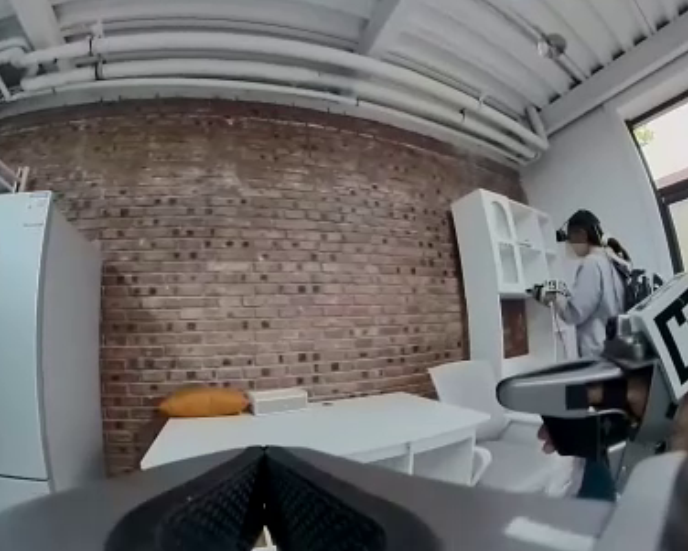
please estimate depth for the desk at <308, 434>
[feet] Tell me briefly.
Roughly 2.8 ft.
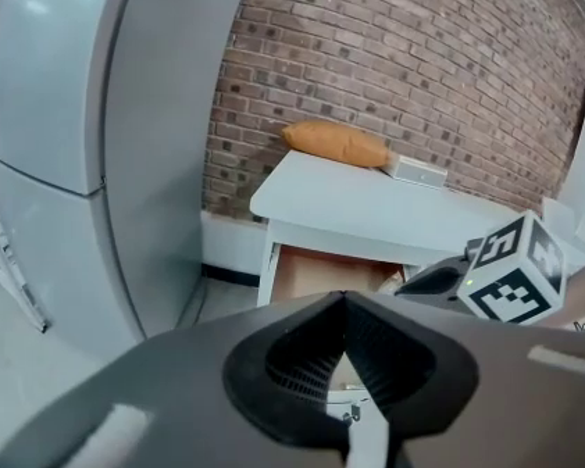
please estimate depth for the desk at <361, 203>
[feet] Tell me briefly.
Roughly 1.3 ft.
